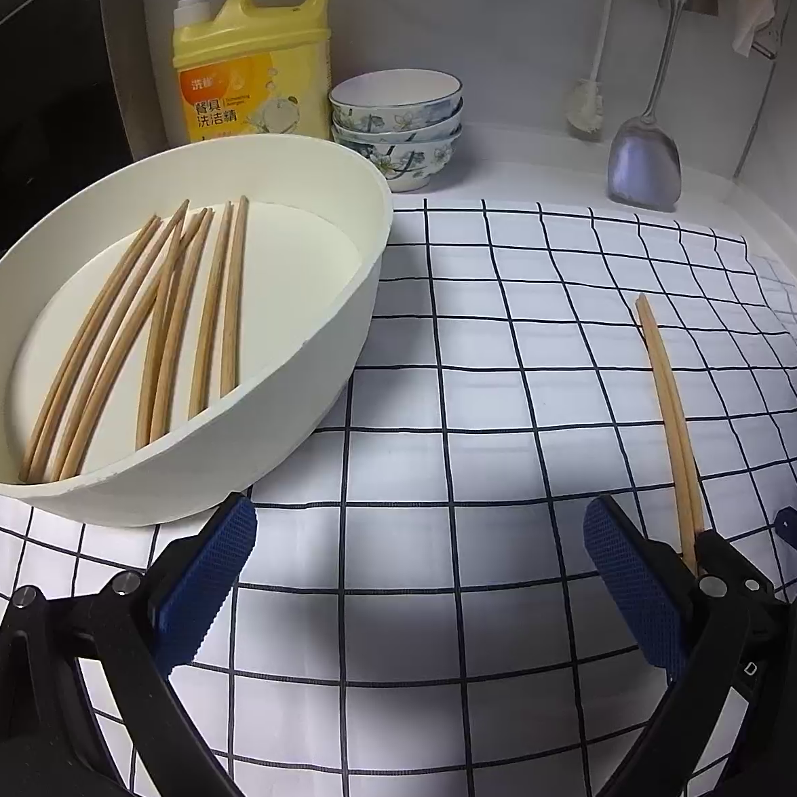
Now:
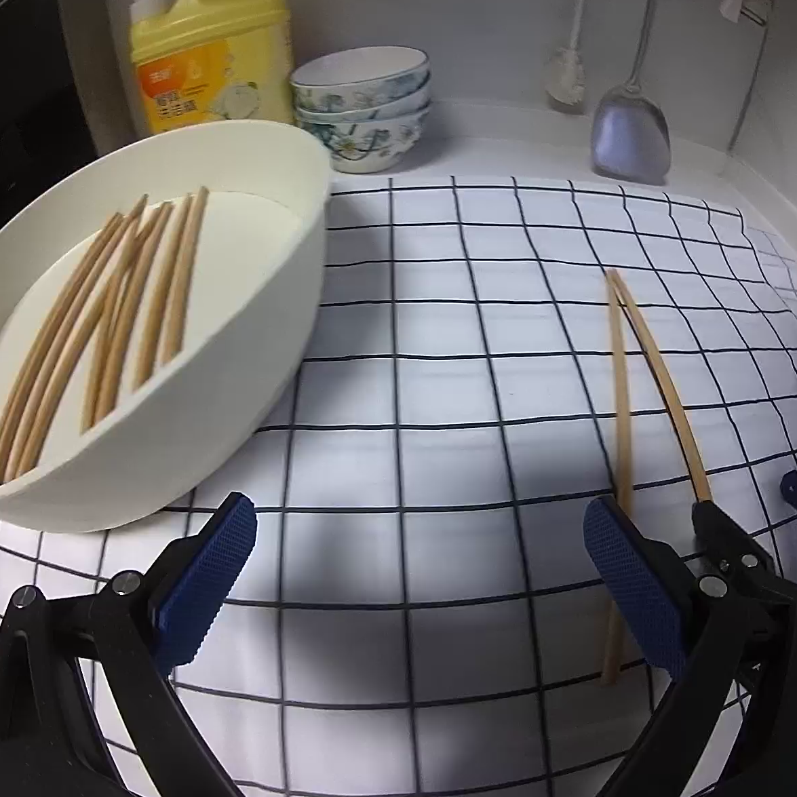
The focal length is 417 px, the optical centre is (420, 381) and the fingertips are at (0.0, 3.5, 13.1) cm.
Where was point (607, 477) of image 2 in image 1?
[627, 478]
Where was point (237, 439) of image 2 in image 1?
[298, 440]
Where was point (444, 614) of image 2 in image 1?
[490, 597]
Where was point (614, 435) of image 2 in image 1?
[633, 441]
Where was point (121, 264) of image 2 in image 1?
[168, 265]
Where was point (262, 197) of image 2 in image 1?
[304, 210]
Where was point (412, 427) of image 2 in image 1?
[457, 431]
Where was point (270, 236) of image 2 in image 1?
[318, 249]
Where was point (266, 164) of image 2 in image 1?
[312, 180]
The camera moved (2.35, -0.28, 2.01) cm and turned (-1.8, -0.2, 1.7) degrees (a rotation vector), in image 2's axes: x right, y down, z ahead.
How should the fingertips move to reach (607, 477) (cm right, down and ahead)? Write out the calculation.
In image 1: (627, 478)
Lens distortion: too large to triangulate
Depth by eye ~ 17.0 cm
Right of the camera ~ 8.3 cm
Down from the camera ~ 4.3 cm
From the fingertips = (right, down, depth) - fingertips = (8.3, 4.3, 17.0) - (0.0, 3.5, 13.1) = (8.3, 0.8, 3.9) cm
Would closing now pinch that exact spot? no
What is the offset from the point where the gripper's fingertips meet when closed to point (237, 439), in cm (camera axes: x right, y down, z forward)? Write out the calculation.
In image 1: (298, 440)
Lens distortion: too large to triangulate
Depth by eye ~ 15.7 cm
Right of the camera ~ -7.5 cm
Down from the camera ~ 2.4 cm
From the fingertips = (right, down, depth) - fingertips = (-7.5, 2.4, 15.7) - (0.0, 3.5, 13.1) = (-7.5, -1.1, 2.6) cm
Would closing now pinch that exact spot? no
